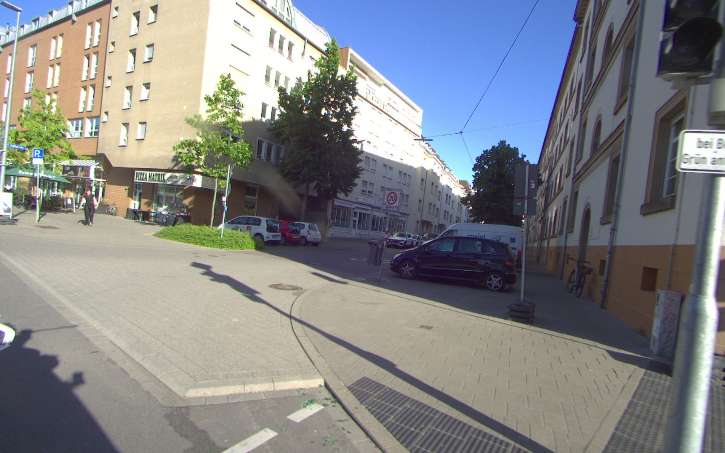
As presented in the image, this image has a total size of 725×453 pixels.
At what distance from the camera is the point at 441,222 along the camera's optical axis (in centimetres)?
7220

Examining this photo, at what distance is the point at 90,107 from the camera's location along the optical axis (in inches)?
1311

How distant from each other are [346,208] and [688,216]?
37028 millimetres

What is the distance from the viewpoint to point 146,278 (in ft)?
25.4

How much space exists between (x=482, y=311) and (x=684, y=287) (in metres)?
3.29

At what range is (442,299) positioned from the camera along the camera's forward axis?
8.74 meters

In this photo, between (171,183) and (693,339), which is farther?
(171,183)

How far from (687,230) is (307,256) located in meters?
13.3

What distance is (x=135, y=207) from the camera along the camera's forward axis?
29.9m

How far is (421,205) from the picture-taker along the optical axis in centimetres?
5793

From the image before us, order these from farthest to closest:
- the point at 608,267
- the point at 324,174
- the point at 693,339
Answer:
the point at 324,174
the point at 608,267
the point at 693,339

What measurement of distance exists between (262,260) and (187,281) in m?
5.24

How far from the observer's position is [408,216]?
5566 centimetres

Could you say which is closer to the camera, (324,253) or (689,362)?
(689,362)

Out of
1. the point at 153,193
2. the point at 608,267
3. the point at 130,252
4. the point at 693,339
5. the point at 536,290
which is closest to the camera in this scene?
the point at 693,339

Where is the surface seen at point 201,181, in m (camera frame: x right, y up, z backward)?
(-10.76, 3.51, -24.55)

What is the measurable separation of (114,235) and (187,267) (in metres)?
8.45

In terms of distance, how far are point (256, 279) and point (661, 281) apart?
8189 millimetres

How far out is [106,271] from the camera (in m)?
7.98

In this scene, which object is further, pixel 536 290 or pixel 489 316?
pixel 536 290

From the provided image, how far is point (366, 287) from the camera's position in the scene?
9.66 m

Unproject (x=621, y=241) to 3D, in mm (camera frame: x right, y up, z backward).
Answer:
(6200, -110, -8973)

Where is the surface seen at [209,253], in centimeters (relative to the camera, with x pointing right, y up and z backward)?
(-566, -60, -1365)
